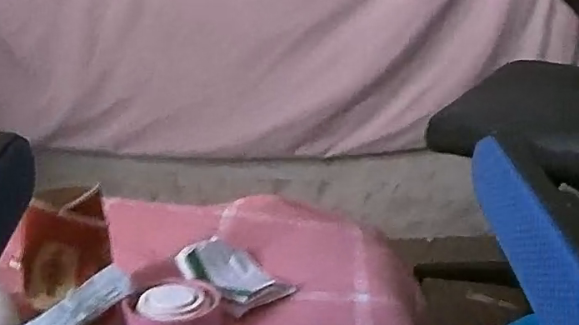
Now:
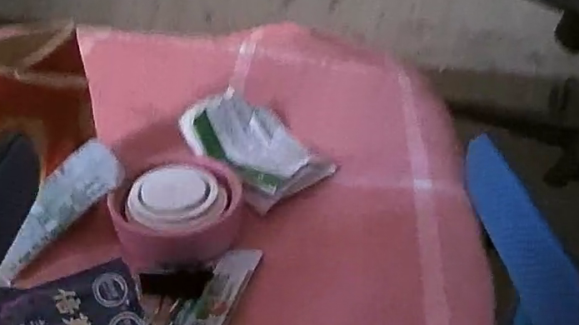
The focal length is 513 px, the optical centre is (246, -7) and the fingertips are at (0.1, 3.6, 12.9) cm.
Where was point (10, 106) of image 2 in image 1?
[53, 234]
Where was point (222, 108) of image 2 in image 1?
[208, 248]
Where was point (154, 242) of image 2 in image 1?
out of view
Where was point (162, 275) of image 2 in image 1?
out of view
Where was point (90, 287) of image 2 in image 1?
out of view
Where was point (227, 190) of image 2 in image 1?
[211, 297]
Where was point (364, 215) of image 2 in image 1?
[315, 317]
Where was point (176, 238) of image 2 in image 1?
[173, 323]
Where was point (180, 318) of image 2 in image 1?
out of view
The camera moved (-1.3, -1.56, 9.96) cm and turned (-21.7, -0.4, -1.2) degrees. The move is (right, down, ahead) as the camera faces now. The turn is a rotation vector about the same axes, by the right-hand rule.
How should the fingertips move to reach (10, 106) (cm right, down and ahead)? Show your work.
In image 1: (53, 234)
Lens distortion: too large to triangulate
Depth by eye ≈ 20.2 cm
Right of the camera ≈ -10.3 cm
Down from the camera ≈ 4.9 cm
Offset = (right, down, depth) - fingertips = (-10.3, 4.9, 20.2) - (0.1, 3.6, 12.9) = (-10.4, 1.3, 7.3) cm
Between the fingers? no
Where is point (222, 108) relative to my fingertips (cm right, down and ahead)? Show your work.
In image 1: (208, 248)
Lens distortion: too large to triangulate
Depth by eye ≈ 25.8 cm
Right of the camera = (x - centre x) · depth / focal length = (222 - 246) · 25.8 / 513 = -1.2 cm
Down from the camera = (y - centre y) · depth / focal length = (108 - (-7)) · 25.8 / 513 = 5.8 cm
Offset = (right, down, depth) - fingertips = (-1.2, 5.8, 25.8) - (0.1, 3.6, 12.9) = (-1.3, 2.2, 12.9) cm
Between the fingers? no
